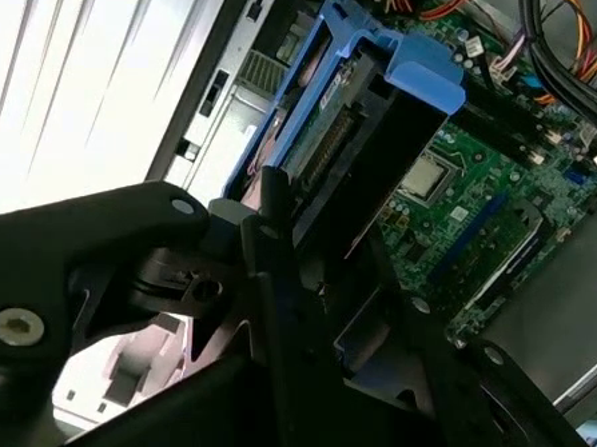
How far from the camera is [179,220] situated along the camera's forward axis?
105mm

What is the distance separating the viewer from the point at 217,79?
284 millimetres

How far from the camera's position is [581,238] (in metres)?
0.481

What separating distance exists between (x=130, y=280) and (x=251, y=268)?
0.024 metres

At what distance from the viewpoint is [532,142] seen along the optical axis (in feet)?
1.475

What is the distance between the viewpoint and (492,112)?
0.442 meters

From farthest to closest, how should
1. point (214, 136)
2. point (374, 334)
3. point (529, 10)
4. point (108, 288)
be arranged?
point (529, 10) > point (214, 136) > point (374, 334) > point (108, 288)

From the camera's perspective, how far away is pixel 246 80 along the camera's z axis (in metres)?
0.296

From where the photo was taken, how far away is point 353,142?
135 mm

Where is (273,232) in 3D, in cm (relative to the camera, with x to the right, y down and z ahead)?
(-0.6, 0.2, 11.5)

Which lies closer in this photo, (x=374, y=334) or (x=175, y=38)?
(x=374, y=334)

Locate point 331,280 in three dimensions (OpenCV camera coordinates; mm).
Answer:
(9, 16, 145)

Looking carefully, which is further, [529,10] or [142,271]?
[529,10]

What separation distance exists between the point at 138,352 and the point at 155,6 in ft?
1.164

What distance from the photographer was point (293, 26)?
28.4 cm

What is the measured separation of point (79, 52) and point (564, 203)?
0.439 meters

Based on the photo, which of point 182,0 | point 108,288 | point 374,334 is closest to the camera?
point 108,288

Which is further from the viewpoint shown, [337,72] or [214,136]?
[214,136]

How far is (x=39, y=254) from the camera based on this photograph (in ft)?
0.262

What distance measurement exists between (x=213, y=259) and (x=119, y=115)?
395 millimetres

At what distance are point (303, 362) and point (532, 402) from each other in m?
0.056

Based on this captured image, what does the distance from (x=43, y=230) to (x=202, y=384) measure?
1.45 inches

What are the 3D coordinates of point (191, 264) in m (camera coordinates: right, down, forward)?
(-0.022, 0.008, 0.106)
